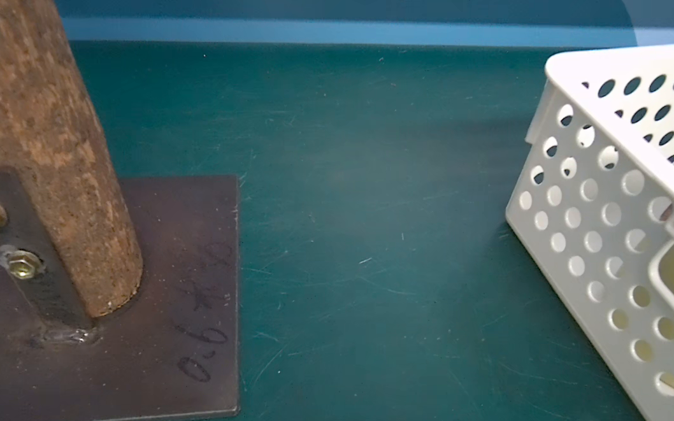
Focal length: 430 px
The spot at pixel x=36, y=160 and the spot at pixel x=126, y=407: which one is nearer to the camera?
Answer:
The spot at pixel x=36, y=160.
The spot at pixel x=453, y=155 and the spot at pixel x=527, y=248: which one is nearer to the camera?
Answer:
The spot at pixel x=527, y=248.
The spot at pixel x=244, y=376 and the spot at pixel x=442, y=179: which one is nearer to the camera?
Answer:
The spot at pixel x=244, y=376.
Looking at this photo, what's the depth of the spot at pixel x=21, y=238?
Answer:
About 13.6 cm.
need distance the spot at pixel x=36, y=160 to the spot at pixel x=453, y=155
Answer:
About 23.2 cm.
